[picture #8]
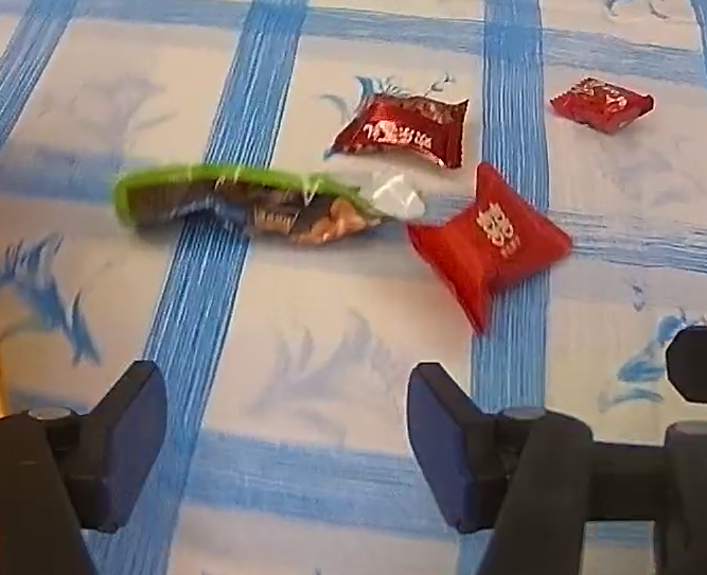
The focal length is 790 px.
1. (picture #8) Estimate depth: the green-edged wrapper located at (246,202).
The green-edged wrapper located at (246,202) is at a depth of 28.7cm.
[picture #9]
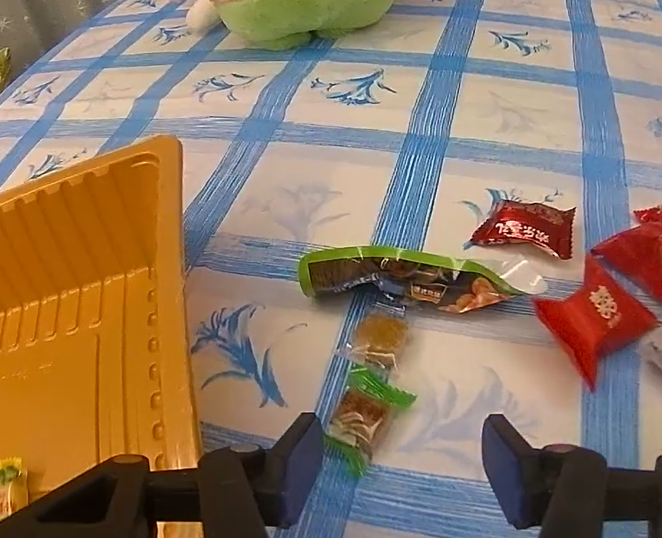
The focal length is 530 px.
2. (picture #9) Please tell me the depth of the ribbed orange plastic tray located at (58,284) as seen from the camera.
Along the camera's viewing axis, the ribbed orange plastic tray located at (58,284) is 29.2cm out.
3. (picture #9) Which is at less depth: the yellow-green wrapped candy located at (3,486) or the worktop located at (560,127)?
Out of the yellow-green wrapped candy located at (3,486) and the worktop located at (560,127), closest to the camera is the yellow-green wrapped candy.
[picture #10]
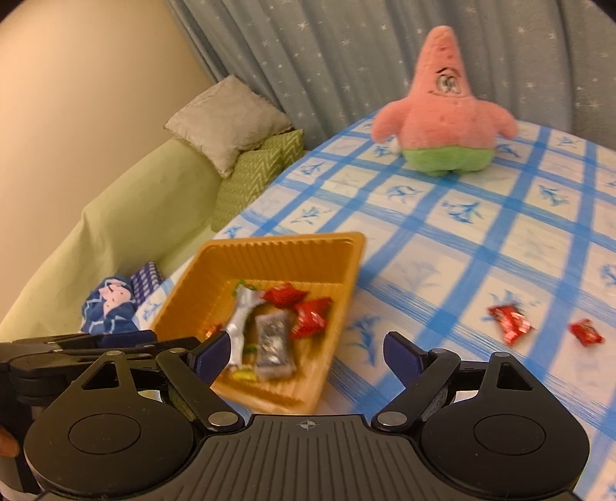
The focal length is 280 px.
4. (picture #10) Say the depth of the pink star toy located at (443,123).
Measured from the camera, the pink star toy located at (443,123) is 34.3cm away.
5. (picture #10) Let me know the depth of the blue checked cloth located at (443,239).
The range from the camera to the blue checked cloth located at (443,239) is 35.3cm.
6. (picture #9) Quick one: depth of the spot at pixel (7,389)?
From the lens, the spot at pixel (7,389) is about 25.8cm away.
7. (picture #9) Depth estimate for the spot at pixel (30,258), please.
From where the picture was taken, the spot at pixel (30,258) is about 28.0cm away.
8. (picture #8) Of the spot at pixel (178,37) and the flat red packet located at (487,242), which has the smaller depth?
Comparing the spot at pixel (178,37) with the flat red packet located at (487,242), the nearer to the camera is the flat red packet located at (487,242).
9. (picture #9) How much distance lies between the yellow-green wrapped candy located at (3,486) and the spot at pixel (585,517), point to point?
A string stretched from the yellow-green wrapped candy located at (3,486) to the spot at pixel (585,517) would measure 25.1cm.
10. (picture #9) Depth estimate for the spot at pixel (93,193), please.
The spot at pixel (93,193) appears at a camera distance of 26.8cm.
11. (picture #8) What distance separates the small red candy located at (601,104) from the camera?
The camera sees the small red candy located at (601,104) at a depth of 33.2cm.
